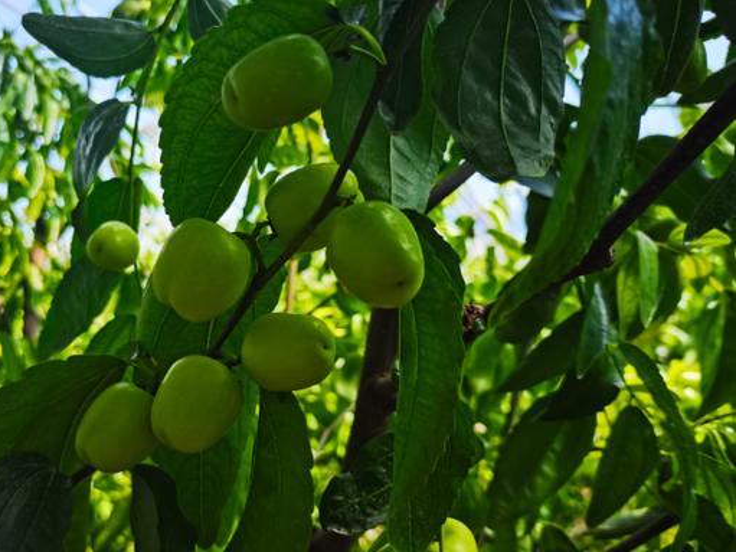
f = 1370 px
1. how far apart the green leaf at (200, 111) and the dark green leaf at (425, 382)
12.7 cm
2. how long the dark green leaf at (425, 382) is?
10.2 cm
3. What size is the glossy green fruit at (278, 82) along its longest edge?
3.6 cm
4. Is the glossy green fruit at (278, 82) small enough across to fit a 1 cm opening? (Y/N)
N
